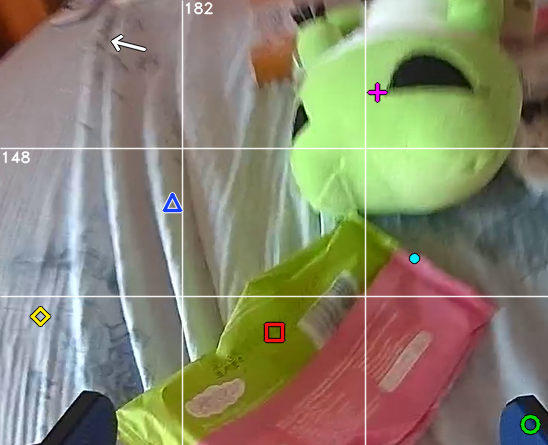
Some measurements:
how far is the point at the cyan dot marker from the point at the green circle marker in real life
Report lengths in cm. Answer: Looks like 15.2 centimeters.
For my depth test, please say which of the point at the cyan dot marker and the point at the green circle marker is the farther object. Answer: The farther one is the point at the cyan dot marker.
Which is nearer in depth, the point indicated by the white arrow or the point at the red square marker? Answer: The closer one is the point at the red square marker.
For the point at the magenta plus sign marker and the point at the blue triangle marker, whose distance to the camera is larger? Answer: The point at the blue triangle marker is farther.
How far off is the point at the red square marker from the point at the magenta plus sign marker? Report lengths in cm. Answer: 11.8 centimeters
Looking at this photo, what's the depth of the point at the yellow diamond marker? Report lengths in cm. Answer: The camera is 27.0 centimeters from the point at the yellow diamond marker.
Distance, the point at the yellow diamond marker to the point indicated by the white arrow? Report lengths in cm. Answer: Best guess: 32.9 centimeters.
